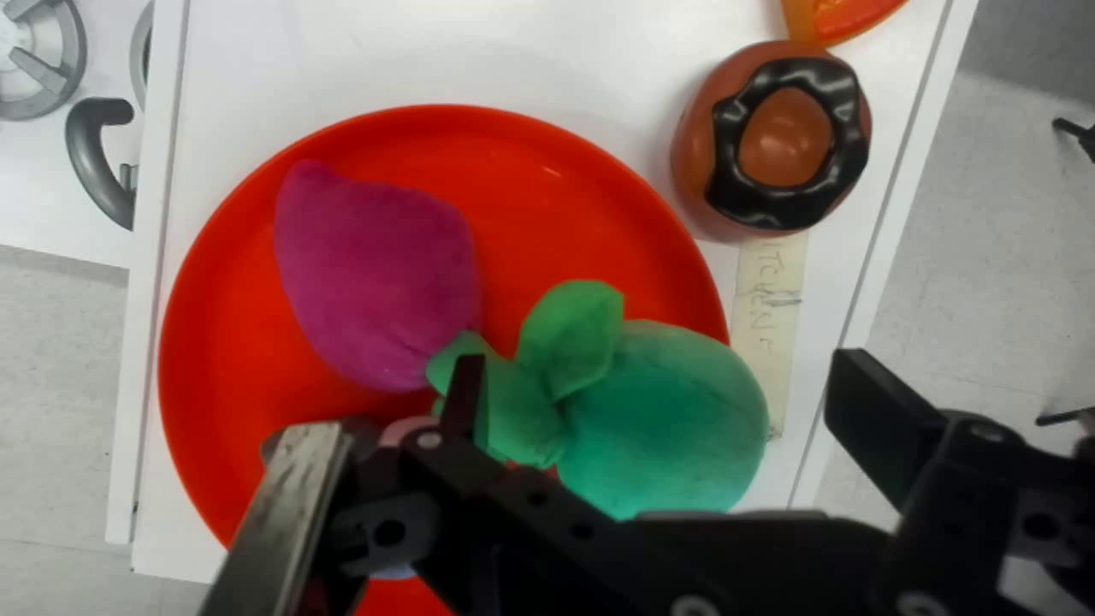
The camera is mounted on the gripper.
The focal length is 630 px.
To keep the green plush toy located at (x=625, y=399) from colliding with the magenta plush, which sideways direction in the image should it not be moved, right or left? Left.
With sorted(objs, key=lambda o: -o.x), would the magenta plush appear before or after a detection at the image's centre column? After.
Does a band rising from the image's bottom edge touch the green plush toy located at (x=625, y=399) before it touches the magenta plush? Yes.
